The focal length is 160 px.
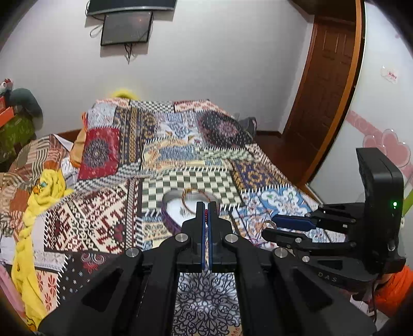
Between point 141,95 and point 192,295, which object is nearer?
point 192,295

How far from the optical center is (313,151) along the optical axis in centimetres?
159.5

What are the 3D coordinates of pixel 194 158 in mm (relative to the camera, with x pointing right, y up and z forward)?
(-38, 26, 466)

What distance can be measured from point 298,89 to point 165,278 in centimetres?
232.4

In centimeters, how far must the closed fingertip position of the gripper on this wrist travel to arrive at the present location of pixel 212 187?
21.4

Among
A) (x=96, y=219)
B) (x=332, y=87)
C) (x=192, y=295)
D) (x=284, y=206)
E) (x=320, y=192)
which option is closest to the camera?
(x=192, y=295)

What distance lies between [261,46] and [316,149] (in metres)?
1.33

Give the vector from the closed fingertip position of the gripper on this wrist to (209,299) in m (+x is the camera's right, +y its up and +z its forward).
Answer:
(0.004, -0.139, 0.024)

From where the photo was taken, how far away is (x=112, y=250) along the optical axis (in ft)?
0.62

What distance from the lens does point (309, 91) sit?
5.009 feet

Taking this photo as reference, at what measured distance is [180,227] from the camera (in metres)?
0.22

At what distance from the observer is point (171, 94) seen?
1350mm

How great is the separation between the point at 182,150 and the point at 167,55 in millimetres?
1110

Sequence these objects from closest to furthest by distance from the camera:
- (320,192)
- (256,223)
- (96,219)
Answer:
(96,219) < (256,223) < (320,192)

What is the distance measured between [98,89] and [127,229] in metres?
1.37

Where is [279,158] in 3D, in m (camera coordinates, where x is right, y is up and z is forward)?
(0.873, 0.102, 1.765)

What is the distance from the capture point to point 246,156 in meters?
0.63

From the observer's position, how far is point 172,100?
1.39 meters

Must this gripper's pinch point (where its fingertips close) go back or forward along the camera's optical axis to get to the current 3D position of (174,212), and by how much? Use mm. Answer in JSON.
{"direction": "forward", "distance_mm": 120}

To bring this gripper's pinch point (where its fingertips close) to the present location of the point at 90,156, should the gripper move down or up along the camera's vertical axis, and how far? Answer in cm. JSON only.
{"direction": "up", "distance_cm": 7.2}

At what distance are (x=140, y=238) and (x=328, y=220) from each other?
277 millimetres

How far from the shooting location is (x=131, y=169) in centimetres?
45.4

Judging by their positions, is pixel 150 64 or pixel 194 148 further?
pixel 150 64

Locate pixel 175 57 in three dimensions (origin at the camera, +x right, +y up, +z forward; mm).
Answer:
(-276, 954, 1124)

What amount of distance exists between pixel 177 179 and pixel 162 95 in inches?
49.42

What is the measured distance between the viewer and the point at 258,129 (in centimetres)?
204.8
